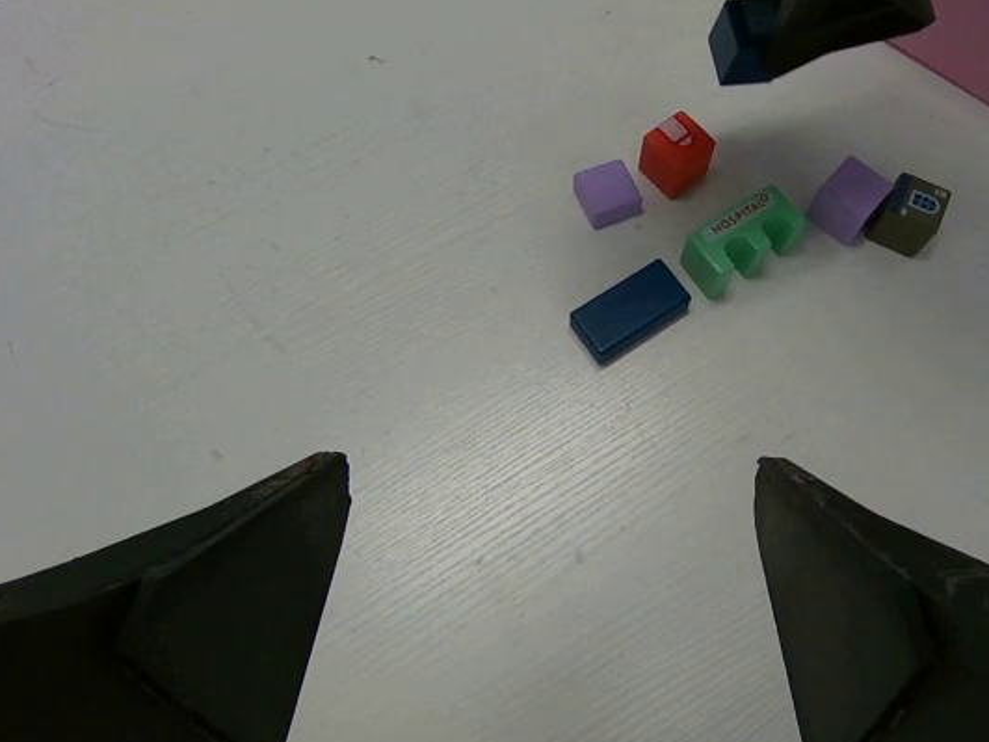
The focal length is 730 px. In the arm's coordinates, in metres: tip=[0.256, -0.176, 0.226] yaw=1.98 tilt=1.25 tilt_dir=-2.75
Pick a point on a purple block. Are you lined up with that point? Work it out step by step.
Purple block: pixel (606, 188)
Spot straight below the gripper: (542, 587)
Error right in the image ≈ 0.031 m
Error up in the image ≈ 0.214 m
Image right, in the arm's axes = (cos(yaw), sin(yaw)) = (cos(1.98), sin(1.98)) = (-0.398, 0.917)
Image up, in the arm's axes = (-sin(yaw), cos(yaw)) = (-0.917, -0.398)
Move = error right * image right + error up * image up = 0.031 * (-0.398, 0.917) + 0.214 * (-0.917, -0.398) = (-0.209, -0.057) m
Goal = tip + move = (0.256, -0.176) + (-0.209, -0.057) = (0.047, -0.233) m
Distance to move = sqrt((-0.209)^2 + (-0.057)^2) = 0.217 m
Lined up (within 0.02 m)? 0.217 >= 0.02, so no
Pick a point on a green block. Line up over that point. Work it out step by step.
Green block: pixel (763, 224)
Spot straight below the gripper: (542, 587)
Error right in the image ≈ 0.113 m
Error up in the image ≈ 0.186 m
Image right, in the arm's axes = (cos(yaw), sin(yaw)) = (cos(1.98), sin(1.98)) = (-0.398, 0.917)
Image up, in the arm's axes = (-sin(yaw), cos(yaw)) = (-0.917, -0.398)
Move = error right * image right + error up * image up = 0.113 * (-0.398, 0.917) + 0.186 * (-0.917, -0.398) = (-0.216, 0.030) m
Goal = tip + move = (0.256, -0.176) + (-0.216, 0.030) = (0.040, -0.146) m
Distance to move = sqrt((-0.216)^2 + 0.030^2) = 0.218 m
Lined up already (within 0.02 m)? 0.218 >= 0.02, so no
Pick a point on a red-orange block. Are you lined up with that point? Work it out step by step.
Red-orange block: pixel (675, 149)
Spot straight below the gripper: (542, 587)
Error right in the image ≈ 0.067 m
Error up in the image ≈ 0.230 m
Image right, in the arm's axes = (cos(yaw), sin(yaw)) = (cos(1.98), sin(1.98)) = (-0.398, 0.917)
Image up, in the arm's axes = (-sin(yaw), cos(yaw)) = (-0.917, -0.398)
Move = error right * image right + error up * image up = 0.067 * (-0.398, 0.917) + 0.230 * (-0.917, -0.398) = (-0.238, -0.030) m
Goal = tip + move = (0.256, -0.176) + (-0.238, -0.030) = (0.018, -0.206) m
Distance to move = sqrt((-0.238)^2 + (-0.030)^2) = 0.240 m
Lined up (within 0.02 m)? 0.240 >= 0.02, so no
